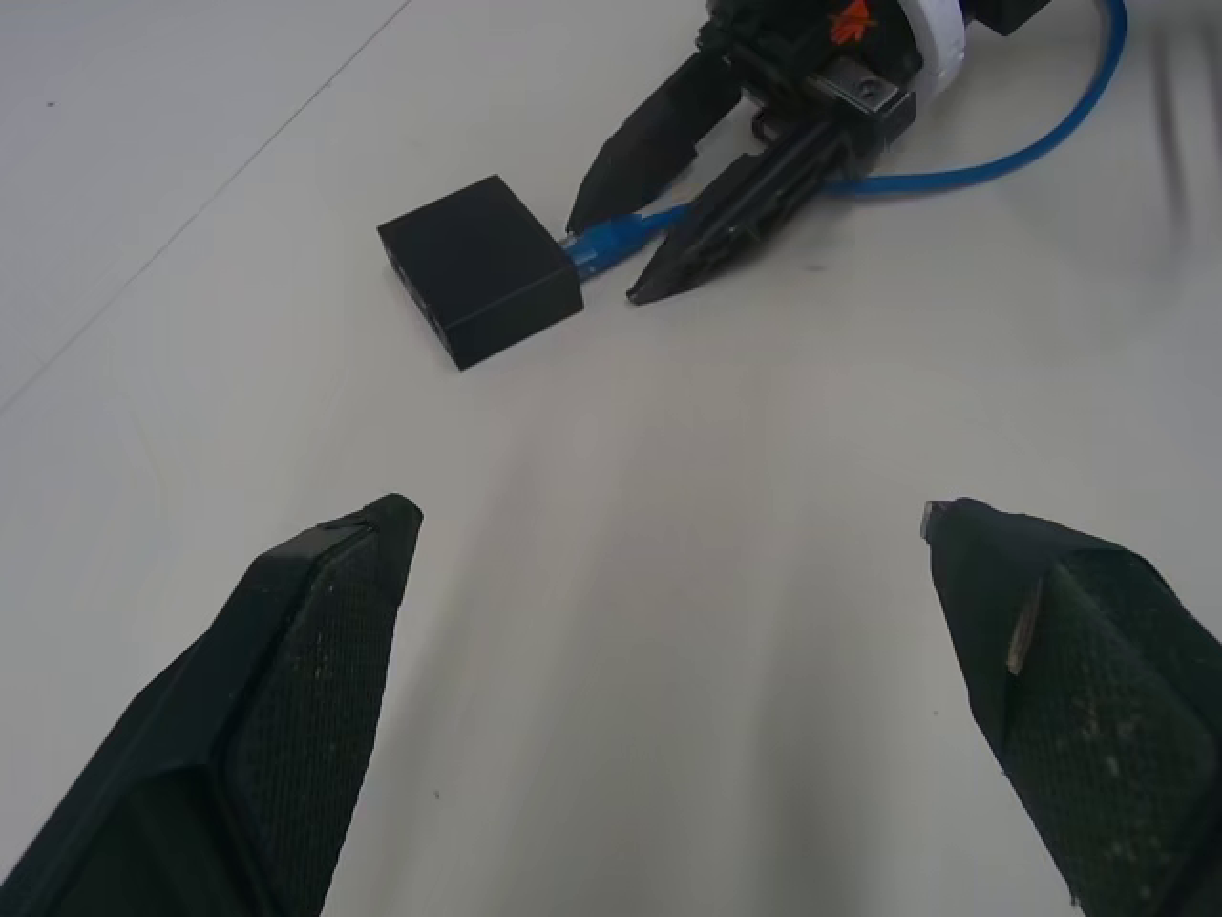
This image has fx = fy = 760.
How wide does the small black box at (478, 262) measure? Around 1.7 in.
I'd like the distance from the camera to the small black box at (478, 262). Around 8.8 in.
